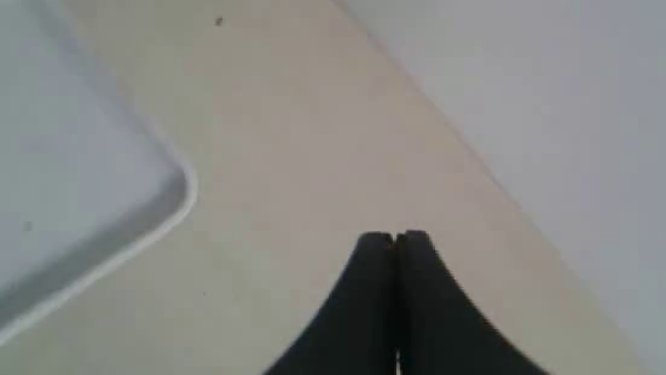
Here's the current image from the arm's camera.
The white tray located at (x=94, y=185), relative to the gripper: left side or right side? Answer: left
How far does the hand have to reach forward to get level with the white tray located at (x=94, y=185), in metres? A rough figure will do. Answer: 0.19
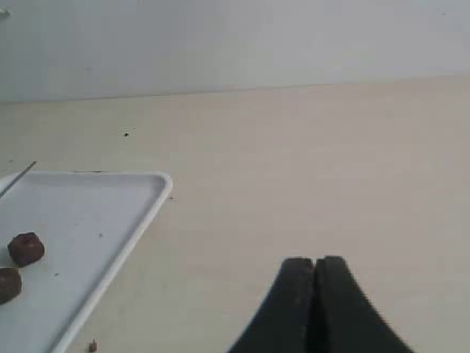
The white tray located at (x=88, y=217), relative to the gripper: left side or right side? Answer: left
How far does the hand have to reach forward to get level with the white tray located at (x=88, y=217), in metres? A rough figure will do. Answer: 0.32
